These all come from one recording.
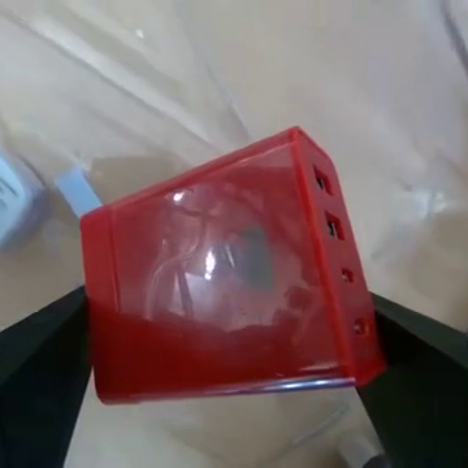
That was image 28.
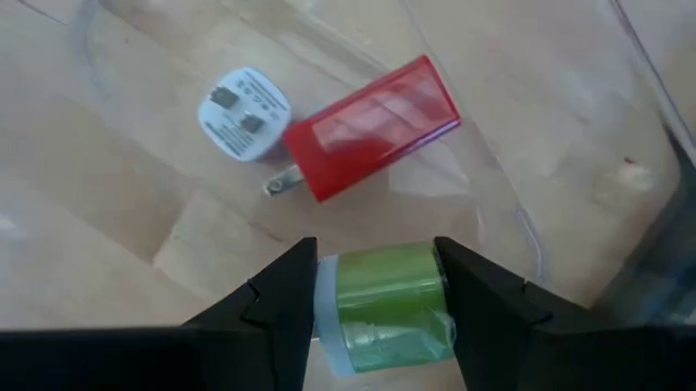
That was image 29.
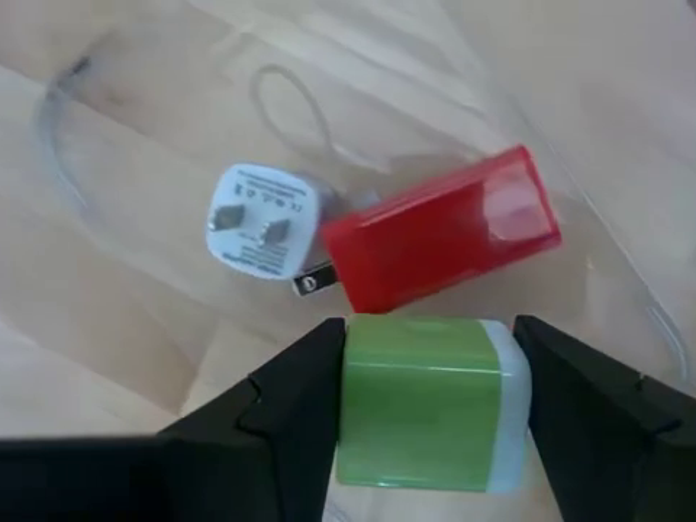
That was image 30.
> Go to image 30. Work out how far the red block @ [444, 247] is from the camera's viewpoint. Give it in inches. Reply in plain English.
The depth is 4.7 inches.
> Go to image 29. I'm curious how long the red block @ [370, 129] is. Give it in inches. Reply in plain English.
I'd say 2.2 inches.
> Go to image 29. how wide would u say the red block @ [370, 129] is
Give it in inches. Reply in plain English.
About 1.0 inches across.
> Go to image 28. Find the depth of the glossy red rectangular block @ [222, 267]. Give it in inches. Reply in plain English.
Maybe 3.1 inches.
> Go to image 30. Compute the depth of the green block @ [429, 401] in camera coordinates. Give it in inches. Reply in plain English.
That's 3.6 inches.
